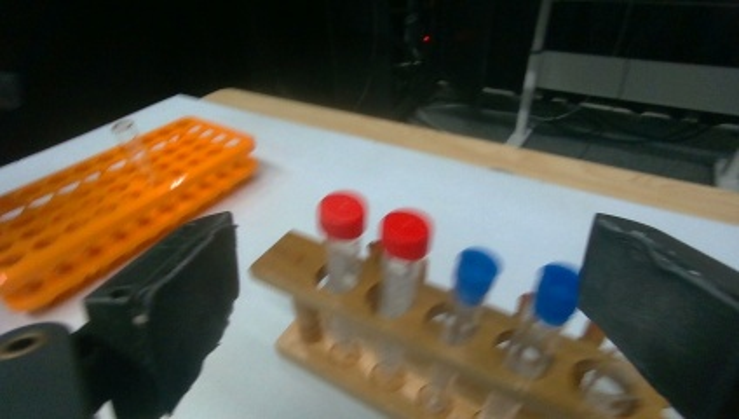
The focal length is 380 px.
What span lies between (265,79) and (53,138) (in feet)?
2.754

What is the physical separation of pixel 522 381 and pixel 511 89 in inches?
85.61

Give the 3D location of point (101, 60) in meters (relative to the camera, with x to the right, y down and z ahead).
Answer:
(-0.772, -0.434, 1.088)

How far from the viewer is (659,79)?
1337mm

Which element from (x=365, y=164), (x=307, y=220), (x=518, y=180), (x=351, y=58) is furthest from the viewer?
(x=351, y=58)

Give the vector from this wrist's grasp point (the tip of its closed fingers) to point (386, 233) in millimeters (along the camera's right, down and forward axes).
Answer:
(-2, 1, 34)

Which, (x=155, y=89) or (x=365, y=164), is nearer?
(x=365, y=164)

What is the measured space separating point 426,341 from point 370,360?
0.267 feet

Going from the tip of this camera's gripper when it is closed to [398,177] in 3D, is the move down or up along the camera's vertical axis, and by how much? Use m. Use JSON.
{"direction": "up", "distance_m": 0.044}

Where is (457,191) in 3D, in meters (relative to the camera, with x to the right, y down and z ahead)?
(0.091, -0.019, 0.386)

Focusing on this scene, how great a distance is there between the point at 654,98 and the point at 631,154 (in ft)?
0.814

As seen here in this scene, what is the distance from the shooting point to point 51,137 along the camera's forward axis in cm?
100.1

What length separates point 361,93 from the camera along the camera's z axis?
1.611 meters

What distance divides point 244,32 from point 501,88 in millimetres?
1349

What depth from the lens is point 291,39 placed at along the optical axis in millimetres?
1547

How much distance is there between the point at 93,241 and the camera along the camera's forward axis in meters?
0.294

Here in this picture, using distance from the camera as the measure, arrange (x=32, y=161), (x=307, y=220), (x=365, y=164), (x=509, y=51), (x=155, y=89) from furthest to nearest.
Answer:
1. (x=509, y=51)
2. (x=155, y=89)
3. (x=32, y=161)
4. (x=365, y=164)
5. (x=307, y=220)

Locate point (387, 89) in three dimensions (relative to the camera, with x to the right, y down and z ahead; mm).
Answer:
(86, -525, 1653)

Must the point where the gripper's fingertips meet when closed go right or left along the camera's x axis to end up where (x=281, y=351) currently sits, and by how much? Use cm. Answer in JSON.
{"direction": "left", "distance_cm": 6.5}

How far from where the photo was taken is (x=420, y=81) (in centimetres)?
198.8

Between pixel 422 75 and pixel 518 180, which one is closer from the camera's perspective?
pixel 518 180

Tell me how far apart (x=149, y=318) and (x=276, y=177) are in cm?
37.5

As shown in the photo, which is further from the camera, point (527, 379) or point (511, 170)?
point (511, 170)

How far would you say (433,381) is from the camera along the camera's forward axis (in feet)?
0.641

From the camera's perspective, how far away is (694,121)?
1.671 m

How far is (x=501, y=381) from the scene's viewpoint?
14.4 centimetres

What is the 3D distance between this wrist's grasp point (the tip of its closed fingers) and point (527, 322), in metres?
0.070
